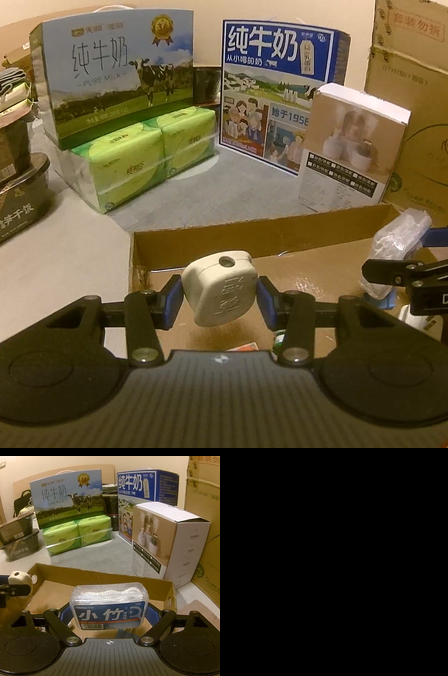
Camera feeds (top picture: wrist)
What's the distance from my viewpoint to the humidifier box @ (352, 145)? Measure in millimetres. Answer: I'd estimate 288mm.
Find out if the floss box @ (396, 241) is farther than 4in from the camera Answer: Yes.
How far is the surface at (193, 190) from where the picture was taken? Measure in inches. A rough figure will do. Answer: Depth: 16in.
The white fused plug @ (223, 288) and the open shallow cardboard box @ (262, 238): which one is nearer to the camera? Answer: The white fused plug is closer to the camera.
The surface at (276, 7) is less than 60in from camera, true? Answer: Yes.
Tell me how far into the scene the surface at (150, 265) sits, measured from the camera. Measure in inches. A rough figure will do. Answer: It's about 11in away.
